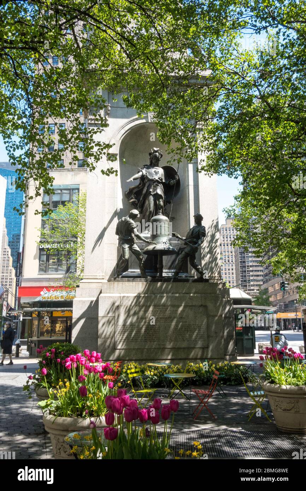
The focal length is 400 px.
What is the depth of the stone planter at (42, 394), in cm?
714.8
